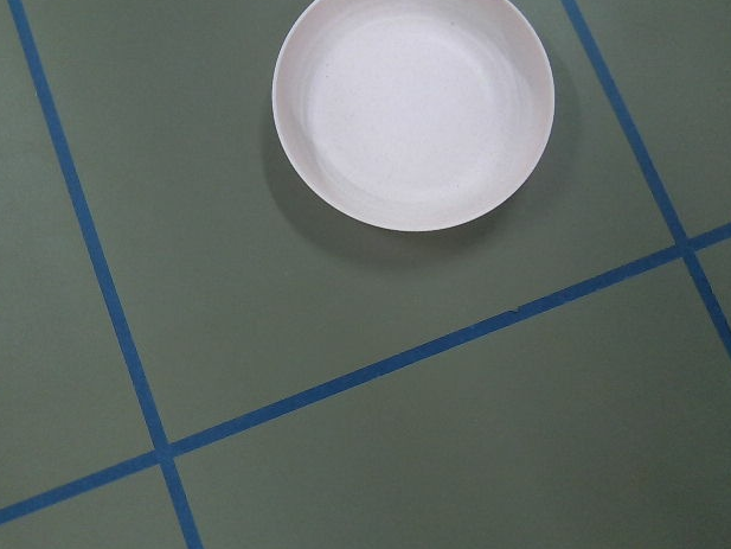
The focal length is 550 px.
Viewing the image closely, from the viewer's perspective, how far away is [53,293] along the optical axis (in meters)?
0.40

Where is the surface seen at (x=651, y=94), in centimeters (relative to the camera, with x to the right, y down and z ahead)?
(21.2, -13.4, 40.9)

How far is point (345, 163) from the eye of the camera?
1.301ft

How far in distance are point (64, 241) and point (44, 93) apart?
116mm

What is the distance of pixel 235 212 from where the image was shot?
40.1cm

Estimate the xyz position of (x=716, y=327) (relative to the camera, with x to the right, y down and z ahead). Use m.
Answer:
(0.247, 0.038, 0.387)

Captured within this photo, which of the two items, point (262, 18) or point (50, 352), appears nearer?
point (50, 352)

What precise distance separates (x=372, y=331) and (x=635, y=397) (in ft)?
0.62

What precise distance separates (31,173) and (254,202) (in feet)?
0.55

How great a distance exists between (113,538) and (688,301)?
434 mm

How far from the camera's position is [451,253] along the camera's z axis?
1.297ft

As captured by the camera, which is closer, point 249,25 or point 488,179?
point 488,179

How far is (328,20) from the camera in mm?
404

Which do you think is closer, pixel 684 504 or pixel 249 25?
pixel 684 504

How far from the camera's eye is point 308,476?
0.38 meters

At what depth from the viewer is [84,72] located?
416 millimetres

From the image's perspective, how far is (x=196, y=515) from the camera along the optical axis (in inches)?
14.77

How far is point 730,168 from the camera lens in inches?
15.78

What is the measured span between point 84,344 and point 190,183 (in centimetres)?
13.7

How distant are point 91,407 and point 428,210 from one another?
27.4 cm

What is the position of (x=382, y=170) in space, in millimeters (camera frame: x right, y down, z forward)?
(12, -75, 397)
